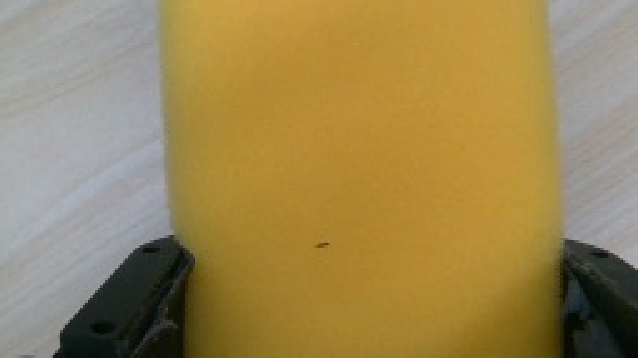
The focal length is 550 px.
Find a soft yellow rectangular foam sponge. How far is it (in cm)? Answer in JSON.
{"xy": [361, 113], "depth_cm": 9.2}
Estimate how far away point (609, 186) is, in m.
0.154
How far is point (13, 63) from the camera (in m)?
0.168
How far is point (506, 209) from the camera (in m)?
0.092
